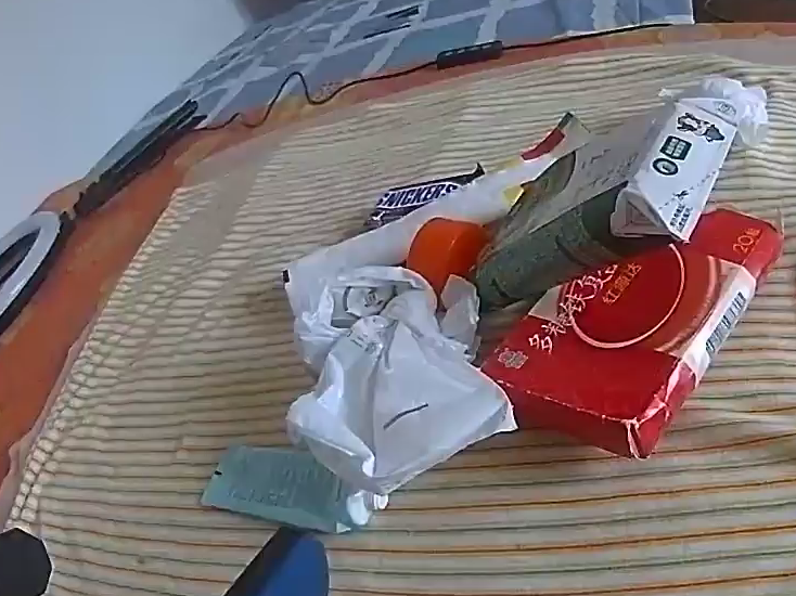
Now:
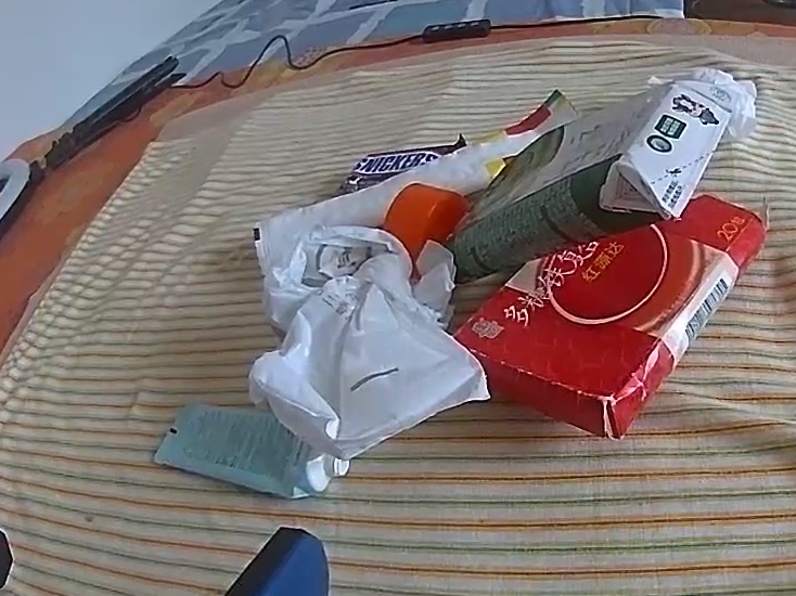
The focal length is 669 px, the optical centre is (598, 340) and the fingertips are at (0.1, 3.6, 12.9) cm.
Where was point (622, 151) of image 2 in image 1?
[629, 177]
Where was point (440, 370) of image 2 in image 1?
[469, 402]
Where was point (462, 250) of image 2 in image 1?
[484, 282]
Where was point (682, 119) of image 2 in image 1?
[687, 139]
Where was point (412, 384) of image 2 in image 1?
[443, 418]
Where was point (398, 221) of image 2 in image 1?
[421, 257]
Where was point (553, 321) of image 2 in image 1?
[576, 347]
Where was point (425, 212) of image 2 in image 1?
[447, 246]
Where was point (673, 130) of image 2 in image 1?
[679, 151]
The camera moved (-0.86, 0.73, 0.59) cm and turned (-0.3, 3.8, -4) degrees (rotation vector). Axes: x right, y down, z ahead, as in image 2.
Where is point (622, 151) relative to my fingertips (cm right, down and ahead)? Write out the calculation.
Same point in image 1: (629, 177)
Lens distortion: small
Without the rotation = (629, 177) rotated by (0.3, -3.8, 4) degrees = (596, 175)
Shift in x = 596 - 622 = -26 px
Pixels from centre = 596 - 598 = -2 px
Depth = (focal length × move right - pixels from centre × move ahead) / shift = (669 × (-0.86) - (-2) × 0.59) / (-26) = (-575.34 - (-1.18)) / (-26) = -574.16 / (-26) = 22.1 cm
Right of the camera ≈ 0.8 cm
Down from the camera ≈ -6.4 cm
Offset = (right, down, depth) - fingertips = (0.8, -6.4, 22.1) - (0.1, 3.6, 12.9) = (0.7, -10.0, 9.2) cm
Is that point where the fingertips would close? no
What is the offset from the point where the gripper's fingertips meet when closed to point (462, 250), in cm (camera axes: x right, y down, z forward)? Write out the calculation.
Same point in image 1: (484, 282)
Lens distortion: too large to triangulate
Depth ≈ 27.8 cm
Right of the camera ≈ -5.8 cm
Down from the camera ≈ -3.8 cm
Offset = (right, down, depth) - fingertips = (-5.8, -3.8, 27.8) - (0.1, 3.6, 12.9) = (-5.9, -7.4, 14.9) cm
Is that point where the fingertips would close? no
